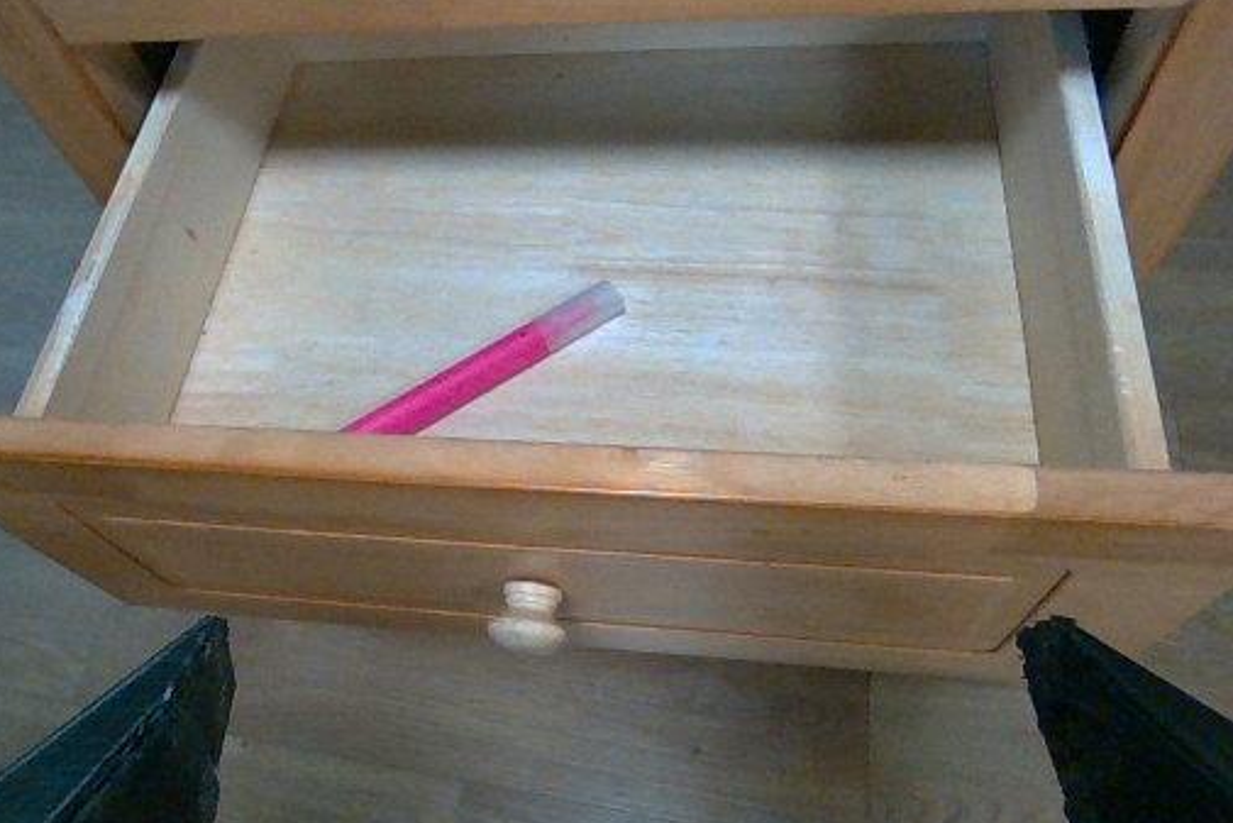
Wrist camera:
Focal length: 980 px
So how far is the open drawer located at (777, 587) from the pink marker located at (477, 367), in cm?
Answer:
15.1 cm
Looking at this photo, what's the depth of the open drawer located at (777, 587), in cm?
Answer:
27.7 cm
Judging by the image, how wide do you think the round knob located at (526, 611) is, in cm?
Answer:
2.0 cm
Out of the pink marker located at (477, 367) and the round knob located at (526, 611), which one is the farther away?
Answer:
The pink marker
